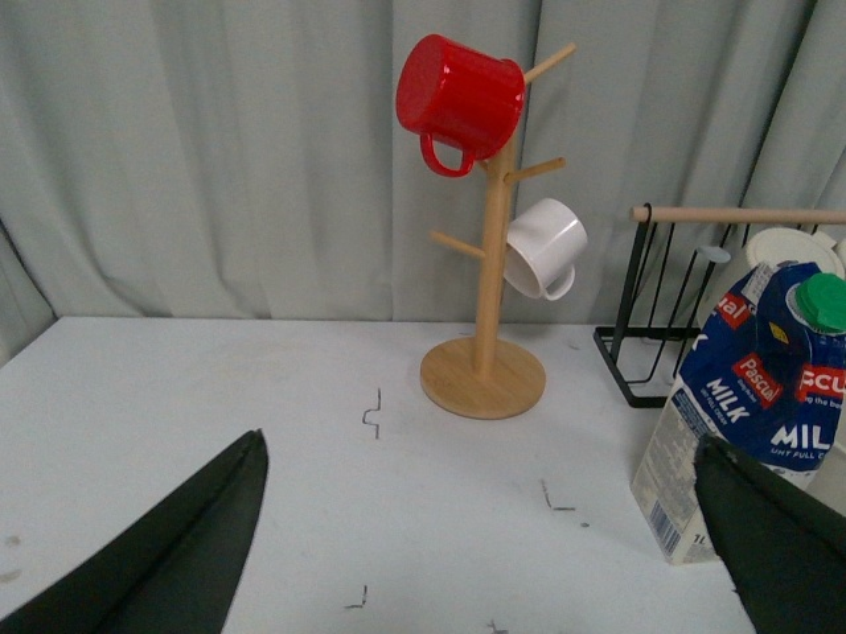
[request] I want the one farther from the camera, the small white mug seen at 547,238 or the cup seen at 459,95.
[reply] The small white mug.
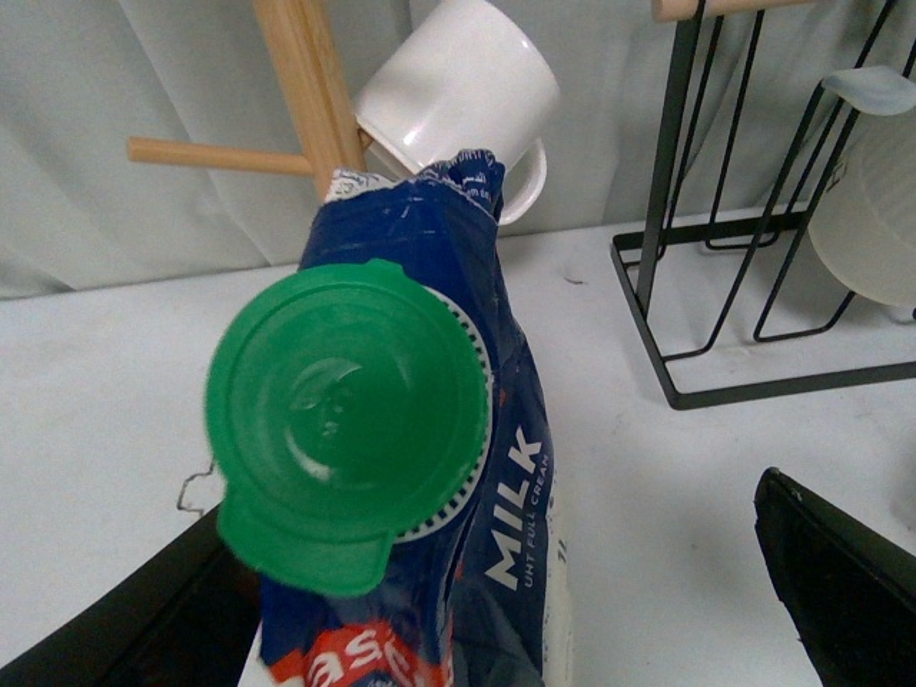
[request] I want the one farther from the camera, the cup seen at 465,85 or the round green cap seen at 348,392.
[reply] The cup.
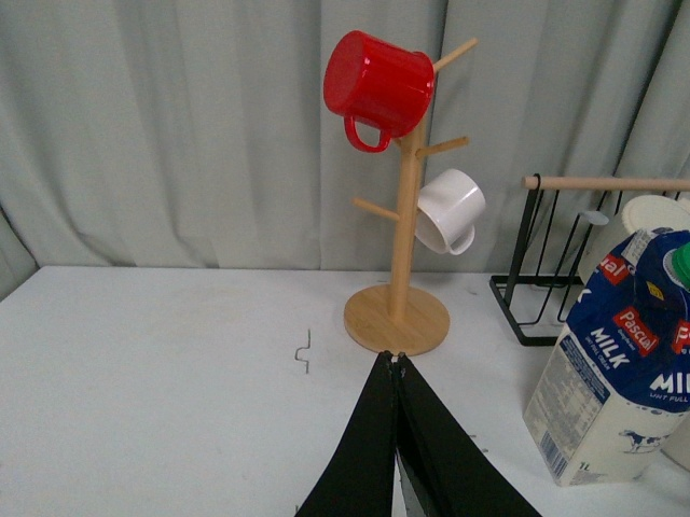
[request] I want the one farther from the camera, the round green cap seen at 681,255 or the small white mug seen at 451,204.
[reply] The small white mug.
